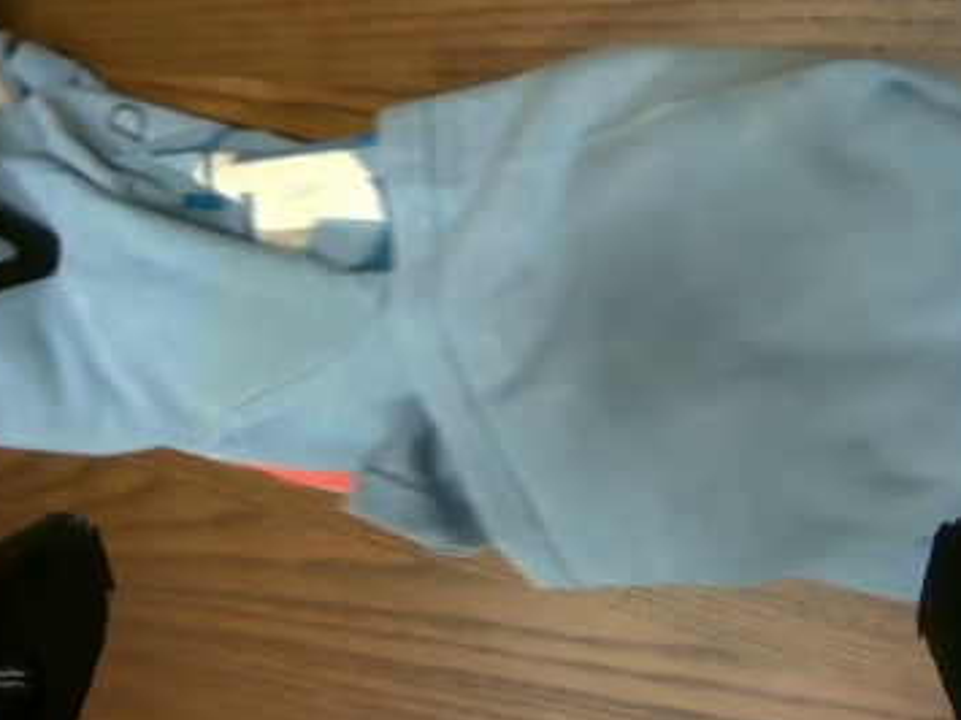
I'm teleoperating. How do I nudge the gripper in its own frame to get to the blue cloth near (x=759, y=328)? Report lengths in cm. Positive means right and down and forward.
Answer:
(6.9, 5.7, 14.8)
